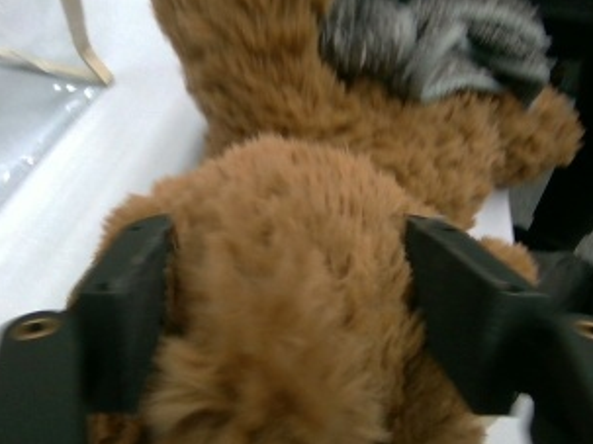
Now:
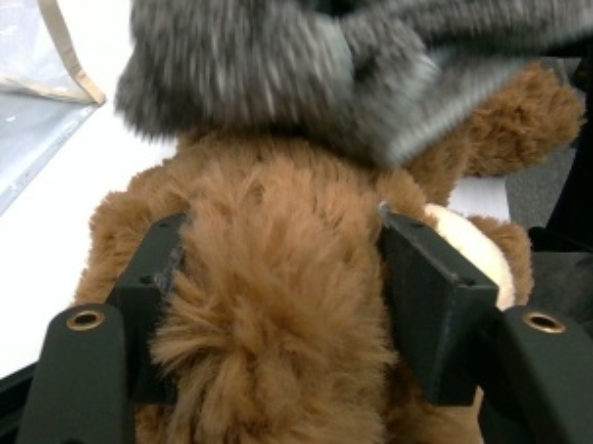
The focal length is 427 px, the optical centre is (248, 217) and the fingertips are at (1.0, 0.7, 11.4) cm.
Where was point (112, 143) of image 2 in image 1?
[124, 129]
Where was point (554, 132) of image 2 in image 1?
[556, 158]
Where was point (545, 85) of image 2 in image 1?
[555, 117]
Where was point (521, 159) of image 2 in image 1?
[523, 180]
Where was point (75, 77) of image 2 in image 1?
[82, 53]
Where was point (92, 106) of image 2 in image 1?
[100, 87]
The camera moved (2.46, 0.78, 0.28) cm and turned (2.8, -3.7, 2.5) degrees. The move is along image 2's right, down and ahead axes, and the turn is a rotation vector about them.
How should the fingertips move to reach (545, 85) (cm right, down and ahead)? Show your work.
Match in image 1: (555, 117)
Lens distortion: small
Without the rotation = (555, 117) rotated by (-2.8, 3.7, -2.5) degrees = (591, 120)
Disparity in x = 591 - 545 = 46 px
Pixels from centre = 591 - 248 = 343 px
Depth = (focal length * move right - pixels from centre * move ahead) / disparity = (427 * 2.46 - 343 * 0.28) / 46 = (1050.42 - 96.04) / 46 = 954.38 / 46 = 20.7 cm
Right of the camera ≈ 14.6 cm
Down from the camera ≈ -6.5 cm
Offset = (right, down, depth) - fingertips = (14.6, -6.5, 20.7) - (1.0, 0.7, 11.4) = (13.6, -7.2, 9.3) cm
If I closed now, would that point be between the fingertips? no
